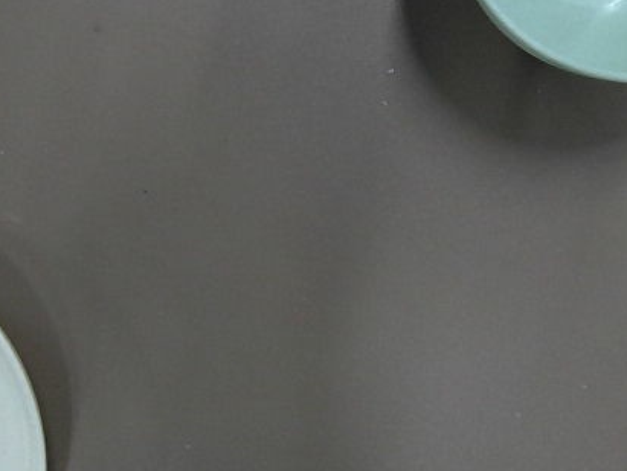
Compared with the point at (414,436), is the point at (536,34) farther from the camera? (yes/no)
No.
Checking: how far is the point at (443,179) from my camera right now? Give it in mm. A rough figure will do. Digits only.
307
Please tell me the depth of the point at (354,124) as seen from the camera. Give it in mm. A rough figure will do. Digits only.
307
Please verify whether the lens is less than 130 mm from the point at (516,51). (yes/no)
No.
depth of the point at (315,165)
Give it in mm. A rough figure will do. Digits only.
310
Find the depth of the point at (437,131). Give it in mm. A rough figure will do. Digits only.
306
distance from the point at (443,179) to the point at (315,165)? Give it in mm. A rough figure will do. Digits only.
56
